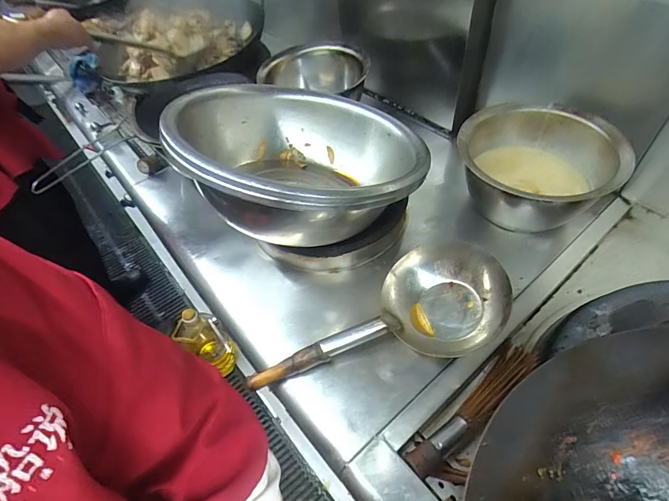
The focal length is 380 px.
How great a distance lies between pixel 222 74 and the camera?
3.290 ft

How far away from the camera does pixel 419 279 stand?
0.683 metres

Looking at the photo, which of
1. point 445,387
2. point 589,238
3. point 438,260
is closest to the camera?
point 445,387

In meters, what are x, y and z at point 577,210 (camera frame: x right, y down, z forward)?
(0.460, -0.076, 0.713)

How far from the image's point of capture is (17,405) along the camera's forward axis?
154 millimetres

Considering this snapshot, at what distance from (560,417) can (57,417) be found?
474mm

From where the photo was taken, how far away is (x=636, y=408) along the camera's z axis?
434 millimetres

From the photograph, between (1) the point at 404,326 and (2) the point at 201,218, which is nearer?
(1) the point at 404,326

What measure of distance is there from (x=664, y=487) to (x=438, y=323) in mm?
334

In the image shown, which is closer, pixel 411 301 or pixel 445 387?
pixel 445 387

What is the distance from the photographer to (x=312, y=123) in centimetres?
87.4

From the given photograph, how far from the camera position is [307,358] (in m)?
0.606

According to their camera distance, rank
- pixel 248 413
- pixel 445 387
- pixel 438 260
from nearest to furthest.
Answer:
pixel 248 413 → pixel 445 387 → pixel 438 260

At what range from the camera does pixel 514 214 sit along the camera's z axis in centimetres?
75.2

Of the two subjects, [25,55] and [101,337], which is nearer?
[101,337]

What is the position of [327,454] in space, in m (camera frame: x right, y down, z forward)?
(-0.010, 0.306, 0.564)

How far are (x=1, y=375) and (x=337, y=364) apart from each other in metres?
0.545

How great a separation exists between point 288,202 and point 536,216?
1.677 feet

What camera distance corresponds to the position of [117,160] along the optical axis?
108.6 centimetres

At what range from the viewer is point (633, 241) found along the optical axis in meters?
0.815

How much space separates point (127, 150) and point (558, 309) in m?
1.179

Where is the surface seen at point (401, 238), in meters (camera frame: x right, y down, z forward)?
(0.144, -0.026, 0.811)
